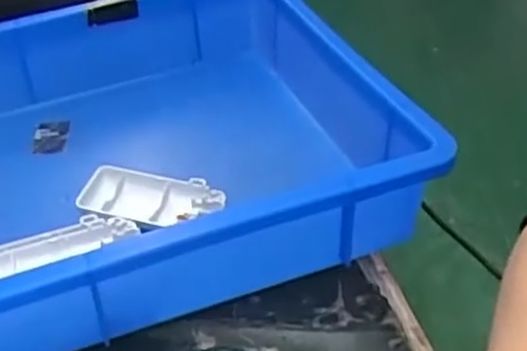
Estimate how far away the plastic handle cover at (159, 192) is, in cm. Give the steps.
Edges: (83, 188), (222, 208)
True size ≈ 9.3 cm
Size in pixels = √((222 − 83)² + (208 − 188)²) = 140 px
Focal length ≈ 720 px
Depth = focal length × true size / size in pixels = 720 × 9.3 / 140 = 47.8 cm
